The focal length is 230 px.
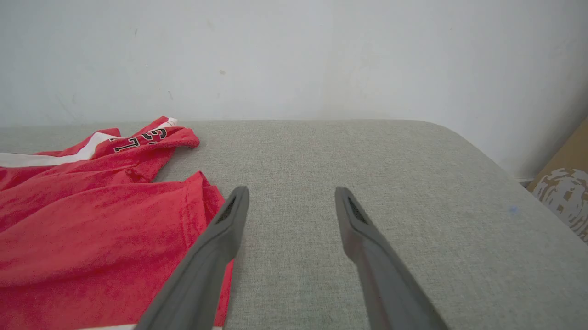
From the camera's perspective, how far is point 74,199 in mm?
179

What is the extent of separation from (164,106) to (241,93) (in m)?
0.18

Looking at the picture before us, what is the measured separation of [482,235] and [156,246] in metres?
0.27

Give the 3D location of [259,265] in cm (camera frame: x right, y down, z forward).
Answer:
(-2.7, 6.3, 17.0)

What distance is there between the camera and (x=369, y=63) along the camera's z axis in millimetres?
461

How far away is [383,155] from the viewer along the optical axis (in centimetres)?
29.7

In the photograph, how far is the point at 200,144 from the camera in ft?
1.00

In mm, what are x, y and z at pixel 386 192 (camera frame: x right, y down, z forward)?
(96, 11, 240)

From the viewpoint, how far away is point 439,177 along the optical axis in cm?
26.6

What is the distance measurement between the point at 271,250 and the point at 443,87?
533mm

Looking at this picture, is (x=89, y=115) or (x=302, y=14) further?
(x=89, y=115)

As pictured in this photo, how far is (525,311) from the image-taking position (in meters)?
0.15

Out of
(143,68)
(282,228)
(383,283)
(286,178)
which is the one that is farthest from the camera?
(143,68)

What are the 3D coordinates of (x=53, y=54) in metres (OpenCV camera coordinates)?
(-0.500, -0.263, 0.434)

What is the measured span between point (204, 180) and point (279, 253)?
10.2 cm

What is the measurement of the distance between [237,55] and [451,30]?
0.42 metres

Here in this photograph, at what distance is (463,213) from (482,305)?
95 millimetres

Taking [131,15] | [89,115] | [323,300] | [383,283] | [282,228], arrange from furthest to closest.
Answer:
[89,115] > [131,15] > [282,228] > [323,300] > [383,283]

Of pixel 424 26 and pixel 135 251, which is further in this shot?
pixel 424 26

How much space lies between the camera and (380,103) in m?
0.51

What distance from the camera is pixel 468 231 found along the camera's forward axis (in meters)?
0.20

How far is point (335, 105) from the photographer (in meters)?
0.52

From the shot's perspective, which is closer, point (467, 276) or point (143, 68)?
point (467, 276)
